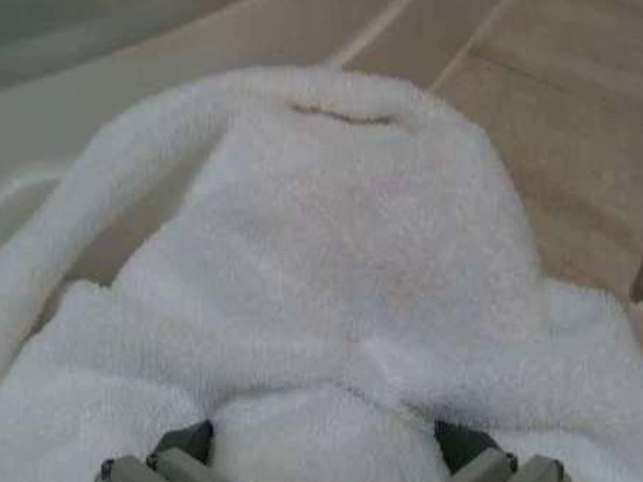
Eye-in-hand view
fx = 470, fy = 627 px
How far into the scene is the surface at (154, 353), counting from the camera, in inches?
8.3

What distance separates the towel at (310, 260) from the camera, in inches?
9.1

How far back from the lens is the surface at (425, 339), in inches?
8.7

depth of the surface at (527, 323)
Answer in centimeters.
22.2

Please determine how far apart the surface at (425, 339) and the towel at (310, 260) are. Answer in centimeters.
6.2

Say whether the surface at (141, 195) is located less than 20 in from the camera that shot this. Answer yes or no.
Yes

